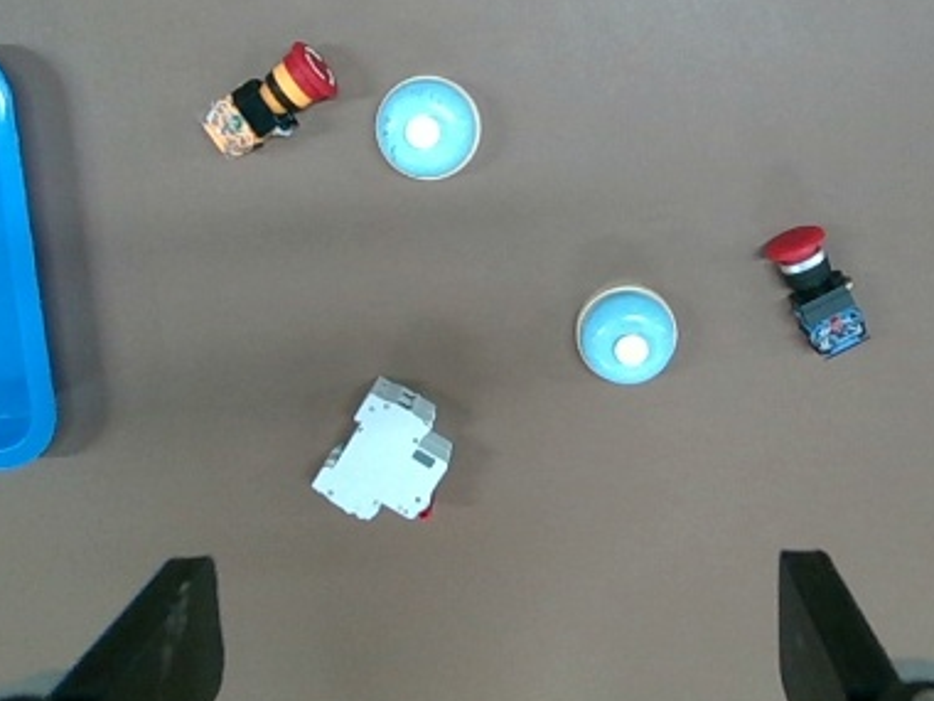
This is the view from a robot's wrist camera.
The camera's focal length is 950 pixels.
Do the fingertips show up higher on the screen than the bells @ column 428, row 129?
no
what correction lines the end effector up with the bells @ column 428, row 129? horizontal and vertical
63 mm left, 70 mm up
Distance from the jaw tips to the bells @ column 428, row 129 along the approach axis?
406 mm
